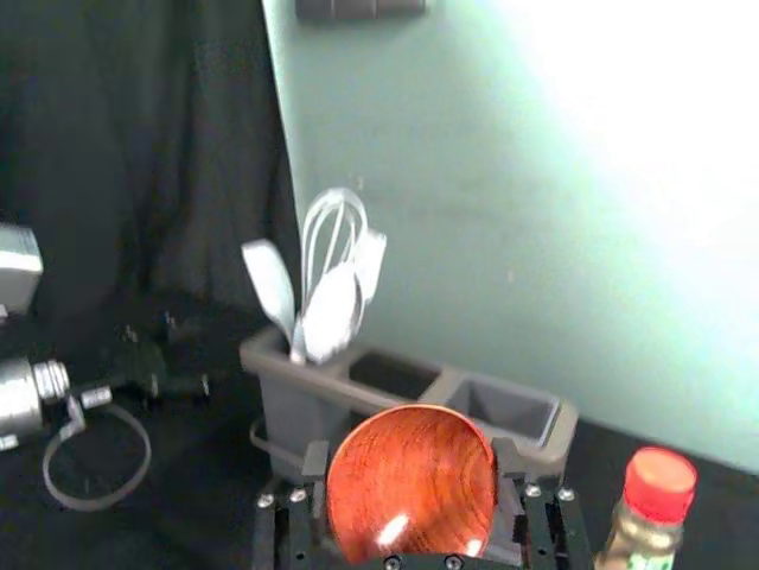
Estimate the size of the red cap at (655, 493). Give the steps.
Actual size ~ 3.7 cm
Opposite edges: (645, 518), (673, 452)
Apparent size = sqrt((673 - 645)**2 + (518 - 452)**2) = 72 px
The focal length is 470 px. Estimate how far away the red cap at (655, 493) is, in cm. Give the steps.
Distance = focal length * actual size / apparent size = 470 * 3.7 / 72 = 24.2 cm
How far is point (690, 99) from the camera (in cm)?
61.6
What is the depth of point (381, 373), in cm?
32.7
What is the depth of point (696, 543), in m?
0.387
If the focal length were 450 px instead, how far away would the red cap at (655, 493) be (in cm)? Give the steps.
Distance = focal length * actual size / apparent size = 450 * 3.7 / 72 = 23.1 cm
